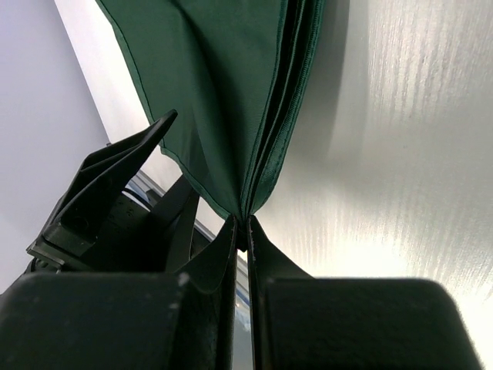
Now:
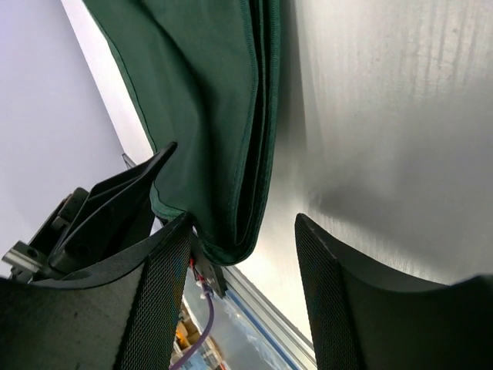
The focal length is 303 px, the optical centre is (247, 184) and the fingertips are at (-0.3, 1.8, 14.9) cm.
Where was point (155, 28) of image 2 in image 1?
[178, 11]
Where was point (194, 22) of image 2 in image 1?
[229, 14]
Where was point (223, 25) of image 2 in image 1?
[260, 19]
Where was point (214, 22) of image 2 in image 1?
[252, 16]
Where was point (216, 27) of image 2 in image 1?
[252, 20]
